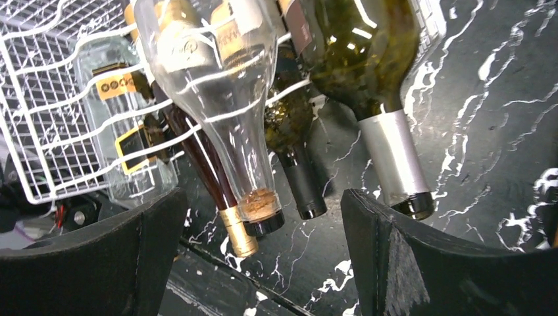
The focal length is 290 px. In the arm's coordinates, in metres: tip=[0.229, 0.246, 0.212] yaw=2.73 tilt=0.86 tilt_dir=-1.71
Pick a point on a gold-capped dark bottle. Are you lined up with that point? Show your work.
Gold-capped dark bottle: pixel (355, 35)
Going straight down, the gripper lands at: (315, 168)
Gap right in the image ~ 0.045 m
Gap up in the image ~ 0.085 m
Image right, in the arm's axes = (cos(yaw), sin(yaw)) = (cos(2.73), sin(2.73)) = (-0.916, 0.400)
Image up, in the arm's axes = (-sin(yaw), cos(yaw)) = (-0.400, -0.916)
Move = gap right * image right + gap up * image up = 0.045 * (-0.916, 0.400) + 0.085 * (-0.400, -0.916) = (-0.075, -0.060) m
Target = tip + move = (0.229, 0.246) + (-0.075, -0.060) = (0.154, 0.186) m
Distance to move = sqrt((-0.075)**2 + (-0.060)**2) = 0.096 m
Lined up (within 0.02 m)? 0.096 >= 0.02, so no
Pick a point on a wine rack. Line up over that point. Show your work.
Wine rack: pixel (47, 26)
Going straight down, the gripper lands at: (315, 168)
Gap right in the image ~ -0.265 m
Gap up in the image ~ 0.149 m
Image right, in the arm's axes = (cos(yaw), sin(yaw)) = (cos(2.73), sin(2.73)) = (-0.916, 0.400)
Image up, in the arm's axes = (-sin(yaw), cos(yaw)) = (-0.400, -0.916)
Move = gap right * image right + gap up * image up = -0.265 * (-0.916, 0.400) + 0.149 * (-0.400, -0.916) = (0.183, -0.242) m
Target = tip + move = (0.229, 0.246) + (0.183, -0.242) = (0.412, 0.004) m
Distance to move = sqrt(0.183**2 + (-0.242)**2) = 0.303 m
Lined up already (within 0.02 m)? 0.303 >= 0.02, so no
